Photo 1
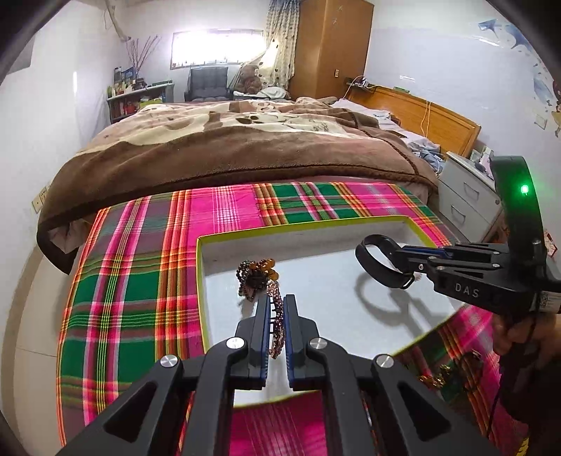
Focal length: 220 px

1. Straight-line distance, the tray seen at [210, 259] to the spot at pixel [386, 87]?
220.3 cm
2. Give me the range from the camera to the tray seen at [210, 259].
20.9 cm
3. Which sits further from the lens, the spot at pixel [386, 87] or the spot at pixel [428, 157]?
the spot at pixel [386, 87]
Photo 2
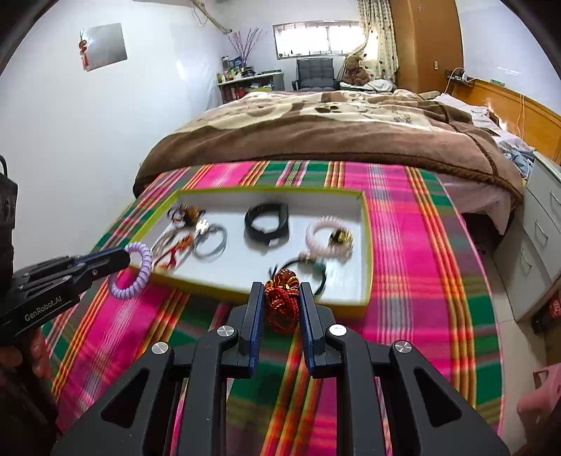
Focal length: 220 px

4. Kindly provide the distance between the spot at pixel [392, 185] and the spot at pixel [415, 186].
4.2 cm
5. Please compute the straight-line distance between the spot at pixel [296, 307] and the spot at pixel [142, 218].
34.8 cm
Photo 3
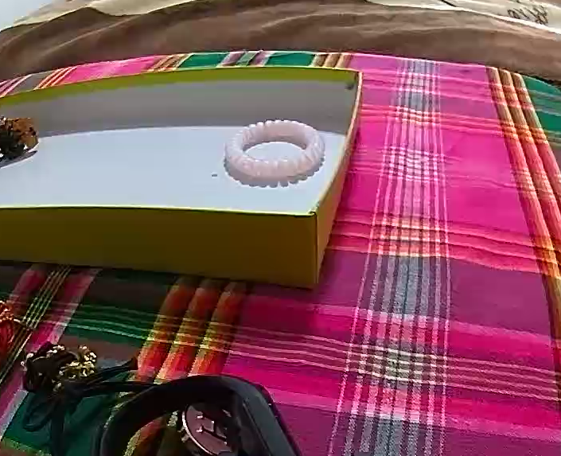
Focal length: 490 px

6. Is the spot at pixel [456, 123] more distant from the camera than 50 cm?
no
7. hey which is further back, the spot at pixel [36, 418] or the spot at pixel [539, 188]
the spot at pixel [539, 188]
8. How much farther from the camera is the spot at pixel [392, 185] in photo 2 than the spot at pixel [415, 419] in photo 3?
16.9 cm
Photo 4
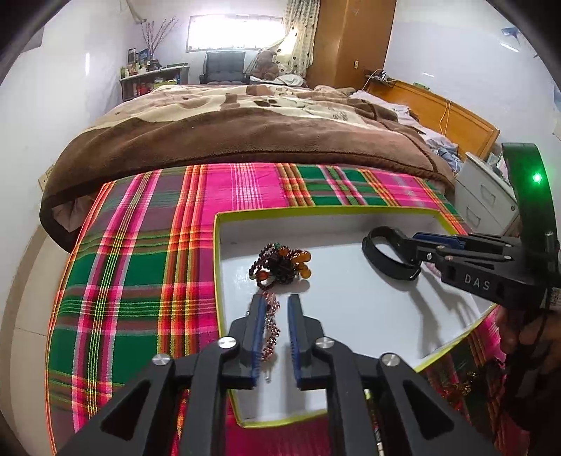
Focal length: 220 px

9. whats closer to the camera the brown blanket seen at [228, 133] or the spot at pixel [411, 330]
the spot at pixel [411, 330]
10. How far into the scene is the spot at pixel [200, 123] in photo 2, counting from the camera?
87.9 cm
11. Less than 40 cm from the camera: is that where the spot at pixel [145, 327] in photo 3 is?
yes
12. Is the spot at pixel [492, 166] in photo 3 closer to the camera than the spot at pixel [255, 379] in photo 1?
no
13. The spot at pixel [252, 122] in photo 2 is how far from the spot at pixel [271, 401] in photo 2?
93.0 cm
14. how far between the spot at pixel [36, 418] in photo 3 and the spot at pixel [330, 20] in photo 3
74.6 cm
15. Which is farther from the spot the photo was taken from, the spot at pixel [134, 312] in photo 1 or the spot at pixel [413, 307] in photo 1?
the spot at pixel [413, 307] in photo 1
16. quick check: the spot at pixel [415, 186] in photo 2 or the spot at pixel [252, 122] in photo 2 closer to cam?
the spot at pixel [415, 186] in photo 2
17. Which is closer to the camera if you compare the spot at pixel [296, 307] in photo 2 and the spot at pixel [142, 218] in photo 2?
the spot at pixel [296, 307] in photo 2
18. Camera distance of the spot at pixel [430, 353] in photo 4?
13.3 cm
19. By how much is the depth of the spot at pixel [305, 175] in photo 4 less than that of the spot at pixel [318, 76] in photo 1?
134.8 cm
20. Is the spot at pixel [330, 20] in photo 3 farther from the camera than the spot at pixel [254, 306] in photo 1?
yes
